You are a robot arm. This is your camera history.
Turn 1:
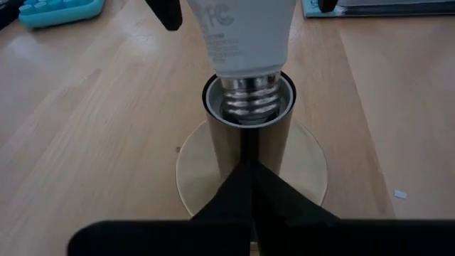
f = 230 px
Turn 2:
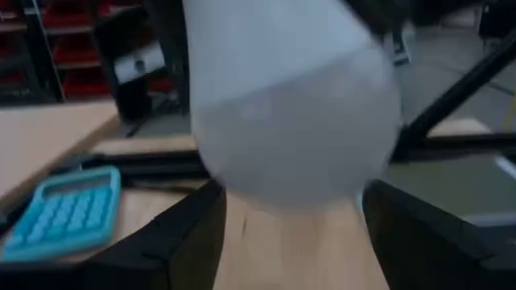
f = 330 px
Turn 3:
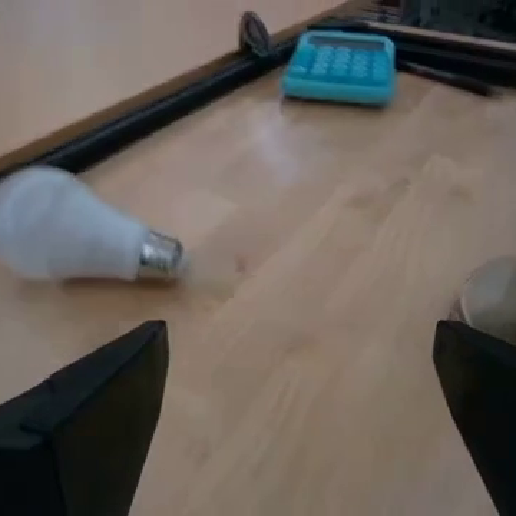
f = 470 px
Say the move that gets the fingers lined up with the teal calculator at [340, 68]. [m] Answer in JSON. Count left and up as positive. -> {"left_m": -0.067, "up_m": 0.079}
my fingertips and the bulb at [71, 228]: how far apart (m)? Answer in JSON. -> {"result_m": 0.166}
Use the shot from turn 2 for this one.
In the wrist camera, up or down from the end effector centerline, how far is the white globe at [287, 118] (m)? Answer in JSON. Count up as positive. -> {"up_m": 0.031}
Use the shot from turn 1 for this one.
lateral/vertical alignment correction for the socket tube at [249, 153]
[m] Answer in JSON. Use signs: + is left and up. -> {"left_m": 0.001, "up_m": 0.012}
